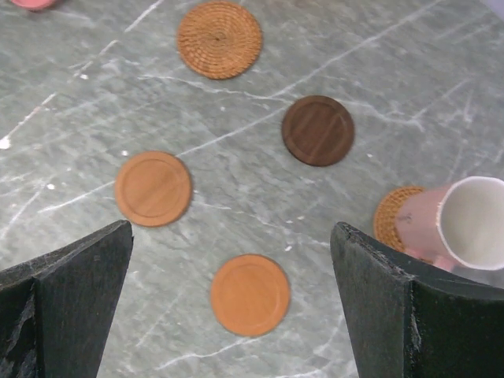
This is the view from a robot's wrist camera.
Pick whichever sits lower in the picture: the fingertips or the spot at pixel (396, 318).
The spot at pixel (396, 318)
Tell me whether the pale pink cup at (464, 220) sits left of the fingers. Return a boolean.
False
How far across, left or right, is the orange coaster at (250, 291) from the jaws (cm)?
Right: 1.3 cm
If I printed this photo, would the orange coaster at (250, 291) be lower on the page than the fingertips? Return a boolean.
True
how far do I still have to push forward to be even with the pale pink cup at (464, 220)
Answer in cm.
12.7 cm
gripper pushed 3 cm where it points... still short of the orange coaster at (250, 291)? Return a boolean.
True
